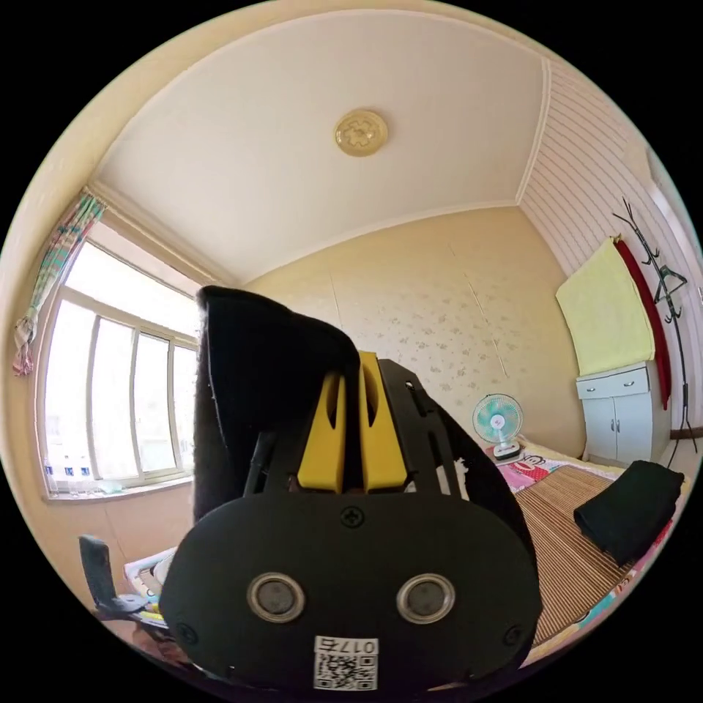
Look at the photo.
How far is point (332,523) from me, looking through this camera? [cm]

4.3 centimeters

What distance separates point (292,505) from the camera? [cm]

4.7 centimeters

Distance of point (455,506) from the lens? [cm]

4.5 centimeters

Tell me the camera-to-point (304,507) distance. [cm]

4.6 centimeters

